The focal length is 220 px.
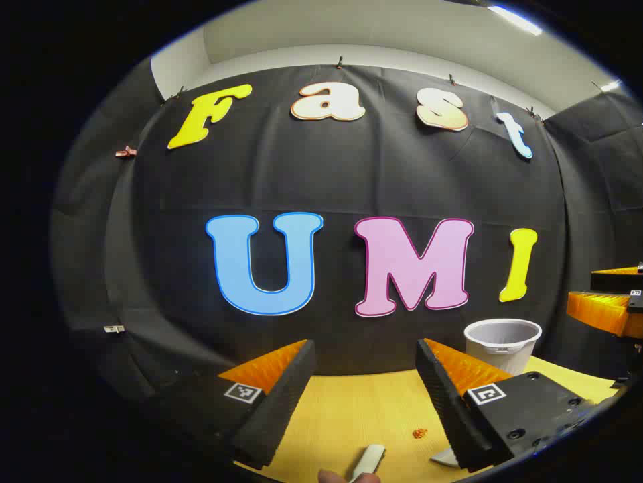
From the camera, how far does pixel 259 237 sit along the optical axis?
504 millimetres

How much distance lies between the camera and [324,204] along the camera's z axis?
0.490m

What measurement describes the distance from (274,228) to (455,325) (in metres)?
0.596

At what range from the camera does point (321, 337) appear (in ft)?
1.744

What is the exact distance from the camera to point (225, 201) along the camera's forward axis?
0.502 m

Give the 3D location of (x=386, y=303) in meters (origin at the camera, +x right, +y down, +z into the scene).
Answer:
(0.160, 0.180, 0.503)

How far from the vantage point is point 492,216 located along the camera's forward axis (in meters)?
0.465

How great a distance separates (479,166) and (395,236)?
1.210 feet

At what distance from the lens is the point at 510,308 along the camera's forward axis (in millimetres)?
469

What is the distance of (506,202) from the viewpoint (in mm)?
449

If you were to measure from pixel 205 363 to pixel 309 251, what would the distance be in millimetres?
608

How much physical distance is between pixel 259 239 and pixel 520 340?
2.619 ft

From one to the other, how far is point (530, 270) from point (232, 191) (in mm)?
958

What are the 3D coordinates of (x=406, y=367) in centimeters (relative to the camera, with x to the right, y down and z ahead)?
(24.1, 44.5, 51.8)

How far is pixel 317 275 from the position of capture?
1.683ft

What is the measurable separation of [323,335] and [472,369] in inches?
20.22

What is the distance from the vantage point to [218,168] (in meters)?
0.510

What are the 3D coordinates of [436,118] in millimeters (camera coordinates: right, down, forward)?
(304, -408, 452)
